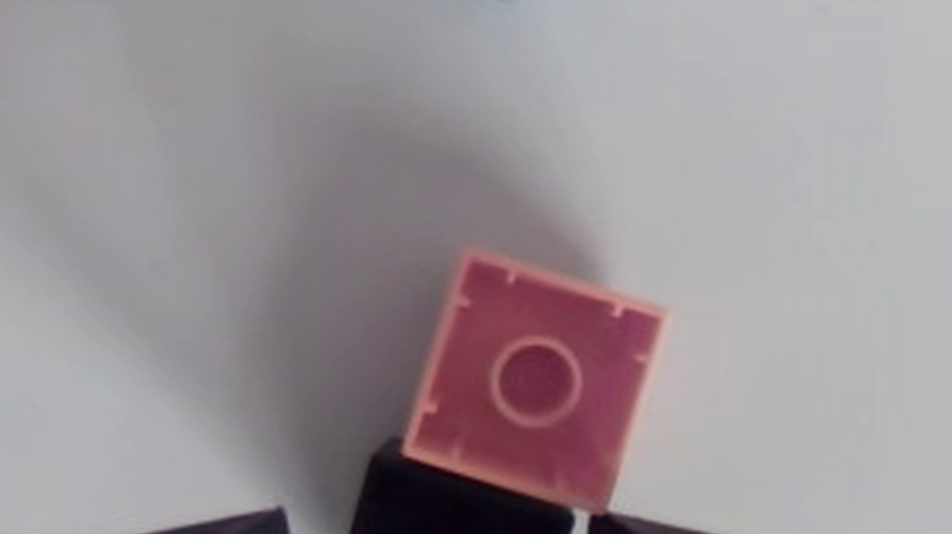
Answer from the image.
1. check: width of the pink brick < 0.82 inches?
no
